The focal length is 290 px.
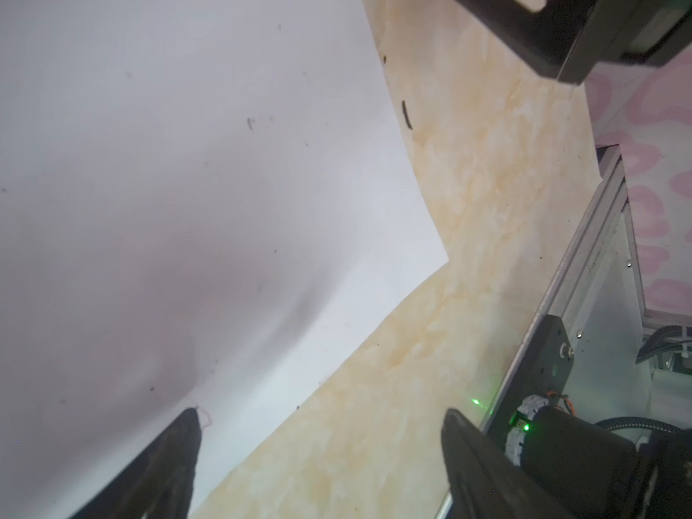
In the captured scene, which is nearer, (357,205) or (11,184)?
(11,184)

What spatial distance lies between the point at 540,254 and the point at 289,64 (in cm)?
26.0

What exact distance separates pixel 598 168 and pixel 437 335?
31.7 centimetres

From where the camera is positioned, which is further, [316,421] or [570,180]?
[570,180]

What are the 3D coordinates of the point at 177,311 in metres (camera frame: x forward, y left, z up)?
(0.097, 0.059, -0.017)

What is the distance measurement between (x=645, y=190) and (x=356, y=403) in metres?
0.448

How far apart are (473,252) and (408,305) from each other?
0.230ft

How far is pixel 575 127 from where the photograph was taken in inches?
11.68

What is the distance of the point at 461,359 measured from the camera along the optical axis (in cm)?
21.4

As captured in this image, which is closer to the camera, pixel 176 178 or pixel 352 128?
pixel 176 178

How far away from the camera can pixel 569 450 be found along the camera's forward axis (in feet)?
0.700

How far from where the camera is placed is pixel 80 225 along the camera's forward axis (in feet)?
0.261

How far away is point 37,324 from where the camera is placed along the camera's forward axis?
0.076 m

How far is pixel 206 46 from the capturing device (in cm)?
9.5

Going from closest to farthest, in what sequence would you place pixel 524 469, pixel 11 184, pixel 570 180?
1. pixel 11 184
2. pixel 524 469
3. pixel 570 180

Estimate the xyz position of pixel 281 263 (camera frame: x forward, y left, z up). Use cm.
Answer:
(12.0, 2.7, -0.2)

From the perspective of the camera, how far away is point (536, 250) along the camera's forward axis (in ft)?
0.885

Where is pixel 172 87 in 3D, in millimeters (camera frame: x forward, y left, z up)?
(90, 56, 52)

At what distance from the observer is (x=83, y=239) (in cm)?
8.0

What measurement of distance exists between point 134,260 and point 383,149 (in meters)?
0.117

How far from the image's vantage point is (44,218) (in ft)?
0.244

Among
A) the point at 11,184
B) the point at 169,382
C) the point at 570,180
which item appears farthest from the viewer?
the point at 570,180

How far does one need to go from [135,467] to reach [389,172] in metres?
0.143
